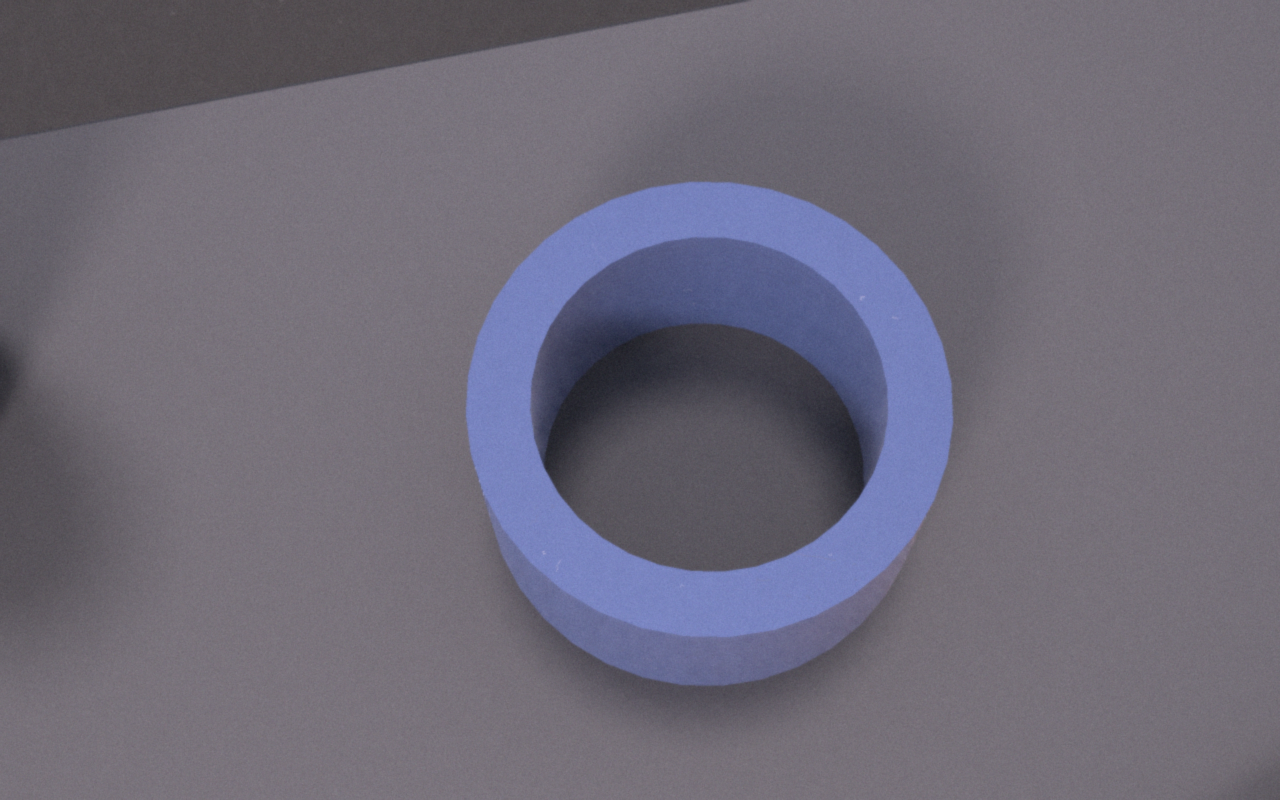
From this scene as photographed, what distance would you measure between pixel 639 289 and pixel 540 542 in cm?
7.3

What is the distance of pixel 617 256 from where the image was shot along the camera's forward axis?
1.285ft

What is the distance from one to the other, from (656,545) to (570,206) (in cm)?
9.1

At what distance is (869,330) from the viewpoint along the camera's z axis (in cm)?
38.5

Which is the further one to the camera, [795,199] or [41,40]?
[41,40]

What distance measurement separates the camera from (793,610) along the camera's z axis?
363mm

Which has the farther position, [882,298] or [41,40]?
[41,40]

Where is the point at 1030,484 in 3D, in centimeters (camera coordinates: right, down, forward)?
(9.2, 2.0, 42.2)

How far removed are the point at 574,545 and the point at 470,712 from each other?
0.060 m

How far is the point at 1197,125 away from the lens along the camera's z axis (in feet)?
1.496

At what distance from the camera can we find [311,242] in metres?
0.447

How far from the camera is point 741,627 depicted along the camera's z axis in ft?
1.187

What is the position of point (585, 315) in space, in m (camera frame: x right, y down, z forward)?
(-0.012, -0.019, 0.405)

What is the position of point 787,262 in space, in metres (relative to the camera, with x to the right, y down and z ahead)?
(0.033, -0.030, 0.395)

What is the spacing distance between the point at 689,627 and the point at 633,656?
0.105 ft

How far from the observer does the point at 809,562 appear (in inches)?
14.43

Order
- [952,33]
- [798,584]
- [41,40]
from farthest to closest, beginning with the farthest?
[41,40] > [952,33] > [798,584]

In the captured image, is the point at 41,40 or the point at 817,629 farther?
the point at 41,40

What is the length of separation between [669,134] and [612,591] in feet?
0.464

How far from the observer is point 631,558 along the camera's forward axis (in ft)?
1.205

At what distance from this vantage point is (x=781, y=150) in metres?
0.455

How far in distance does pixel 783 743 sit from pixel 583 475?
0.078 metres

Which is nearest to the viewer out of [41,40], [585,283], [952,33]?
[585,283]
